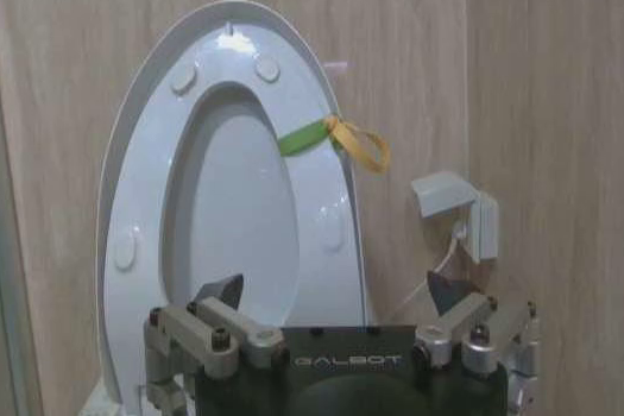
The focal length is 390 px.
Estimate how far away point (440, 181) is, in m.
0.823
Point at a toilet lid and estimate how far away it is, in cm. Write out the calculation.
Location: (203, 203)
Edges: (98, 216), (353, 188)
Size in the image = sqrt((353 - 98)**2 + (216 - 188)**2) = 257 px
Actual size ~ 37.3 cm
Distance from the camera = focal length * actual size / size in the image = 390 * 37.3 / 257 = 56.6 cm
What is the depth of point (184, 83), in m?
0.585
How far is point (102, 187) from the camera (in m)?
0.566
